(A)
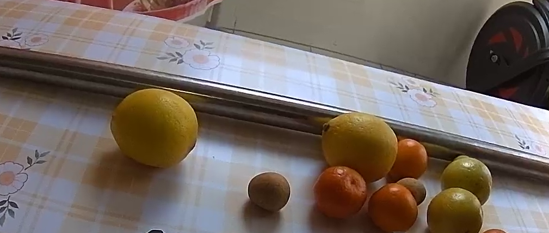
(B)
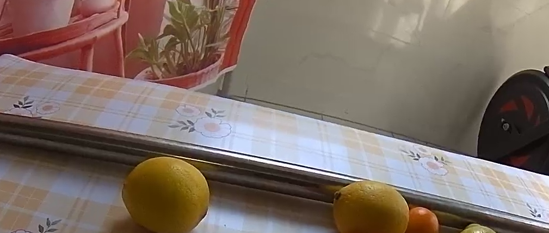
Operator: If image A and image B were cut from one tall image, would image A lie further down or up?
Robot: Down.
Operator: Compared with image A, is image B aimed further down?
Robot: No.
